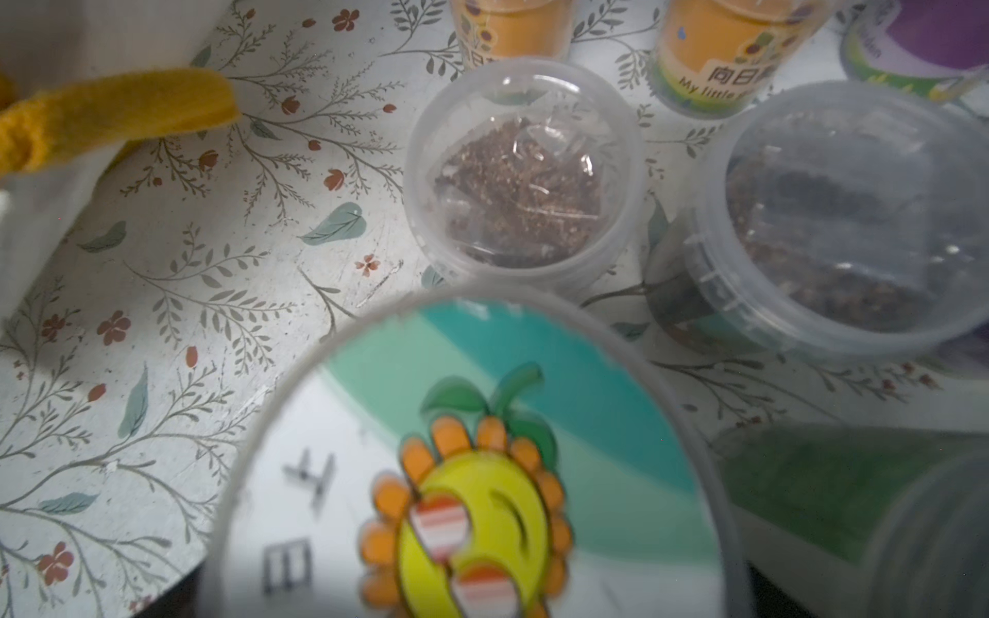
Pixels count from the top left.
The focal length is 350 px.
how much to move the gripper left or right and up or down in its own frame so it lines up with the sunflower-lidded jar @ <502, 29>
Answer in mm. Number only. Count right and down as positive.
[8, -118]
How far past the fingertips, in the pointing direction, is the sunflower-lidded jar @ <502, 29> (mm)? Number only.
108
